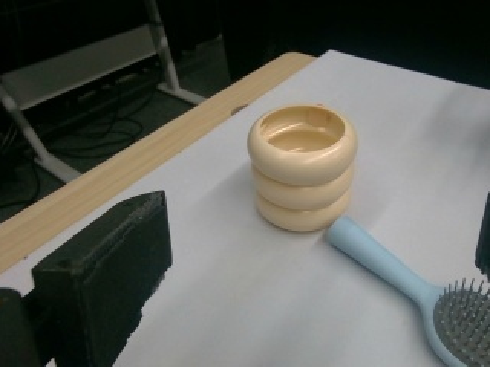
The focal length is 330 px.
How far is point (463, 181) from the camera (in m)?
0.40
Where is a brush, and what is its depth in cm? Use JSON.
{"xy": [480, 332], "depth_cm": 24.4}
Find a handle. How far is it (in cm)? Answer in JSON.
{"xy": [346, 236], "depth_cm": 30.8}
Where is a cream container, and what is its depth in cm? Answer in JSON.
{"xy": [302, 139], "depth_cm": 36.1}
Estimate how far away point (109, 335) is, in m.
0.06
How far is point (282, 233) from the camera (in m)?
0.34
